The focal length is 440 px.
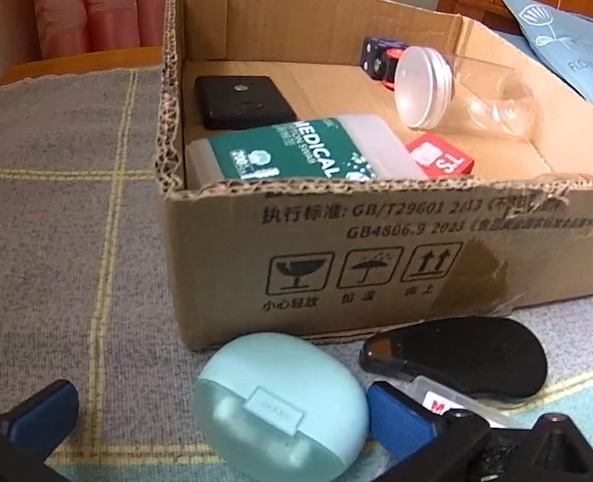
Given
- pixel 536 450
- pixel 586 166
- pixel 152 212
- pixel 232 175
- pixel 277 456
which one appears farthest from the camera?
pixel 586 166

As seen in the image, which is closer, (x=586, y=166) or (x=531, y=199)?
(x=531, y=199)

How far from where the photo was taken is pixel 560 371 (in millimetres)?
181

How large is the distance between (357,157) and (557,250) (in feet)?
0.31

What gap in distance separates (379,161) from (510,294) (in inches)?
3.33

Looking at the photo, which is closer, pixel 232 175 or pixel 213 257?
pixel 213 257

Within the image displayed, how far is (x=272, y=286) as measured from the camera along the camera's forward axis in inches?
5.49

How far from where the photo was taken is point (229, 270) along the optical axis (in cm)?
12.9

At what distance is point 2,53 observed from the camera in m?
0.37

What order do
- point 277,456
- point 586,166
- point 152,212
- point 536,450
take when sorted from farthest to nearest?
point 586,166, point 152,212, point 277,456, point 536,450

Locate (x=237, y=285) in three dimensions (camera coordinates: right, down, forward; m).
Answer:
(-0.018, 0.014, 0.135)

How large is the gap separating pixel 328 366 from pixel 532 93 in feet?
0.85

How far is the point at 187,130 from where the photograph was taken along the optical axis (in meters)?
0.23

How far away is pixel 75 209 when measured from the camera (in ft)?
0.68

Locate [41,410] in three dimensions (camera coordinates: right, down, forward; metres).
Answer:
(-0.066, 0.045, 0.097)

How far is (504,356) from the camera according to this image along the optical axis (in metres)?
0.17

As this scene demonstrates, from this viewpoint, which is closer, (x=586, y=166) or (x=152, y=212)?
(x=152, y=212)

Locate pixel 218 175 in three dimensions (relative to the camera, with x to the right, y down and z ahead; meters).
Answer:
(-0.027, -0.023, 0.151)

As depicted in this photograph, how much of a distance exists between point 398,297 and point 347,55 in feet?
0.83

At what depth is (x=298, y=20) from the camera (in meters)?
0.32

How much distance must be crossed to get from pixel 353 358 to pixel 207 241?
0.08 meters

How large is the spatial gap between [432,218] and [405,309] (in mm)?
49

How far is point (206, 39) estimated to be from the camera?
307mm
